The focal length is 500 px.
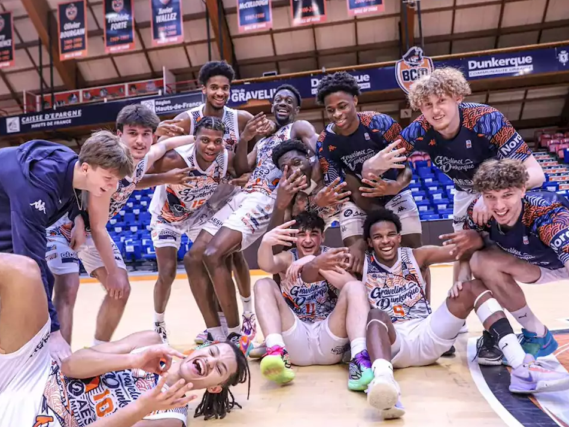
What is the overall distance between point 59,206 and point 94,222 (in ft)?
1.09

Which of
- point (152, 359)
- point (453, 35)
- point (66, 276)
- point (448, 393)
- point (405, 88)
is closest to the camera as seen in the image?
point (152, 359)

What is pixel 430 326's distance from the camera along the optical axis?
10.2ft

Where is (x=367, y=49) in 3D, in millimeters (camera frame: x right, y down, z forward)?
(2427, -4828, 15018)

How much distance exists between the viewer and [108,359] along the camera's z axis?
2.00 metres

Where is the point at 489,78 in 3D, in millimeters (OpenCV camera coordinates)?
(4732, -3135, 12040)

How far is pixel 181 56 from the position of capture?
1516 cm

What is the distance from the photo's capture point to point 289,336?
322cm

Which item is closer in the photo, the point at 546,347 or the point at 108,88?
the point at 546,347

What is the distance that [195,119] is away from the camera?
4227mm

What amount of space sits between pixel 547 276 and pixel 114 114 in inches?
497

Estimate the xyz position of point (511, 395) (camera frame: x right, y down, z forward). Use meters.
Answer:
(1.18, 0.95, 2.65)

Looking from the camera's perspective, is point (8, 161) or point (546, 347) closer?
point (8, 161)

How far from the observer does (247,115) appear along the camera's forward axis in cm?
433

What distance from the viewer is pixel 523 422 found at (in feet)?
7.46

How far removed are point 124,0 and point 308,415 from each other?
13.1 metres

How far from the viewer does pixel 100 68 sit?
15.6m

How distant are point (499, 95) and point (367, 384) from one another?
49.8 feet

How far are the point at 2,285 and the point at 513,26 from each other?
15759 mm

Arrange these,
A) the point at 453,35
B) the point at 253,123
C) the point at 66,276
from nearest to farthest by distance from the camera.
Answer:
the point at 66,276, the point at 253,123, the point at 453,35

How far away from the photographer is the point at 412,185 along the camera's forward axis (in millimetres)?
13190

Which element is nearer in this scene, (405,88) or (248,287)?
(248,287)

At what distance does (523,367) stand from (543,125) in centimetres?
1616
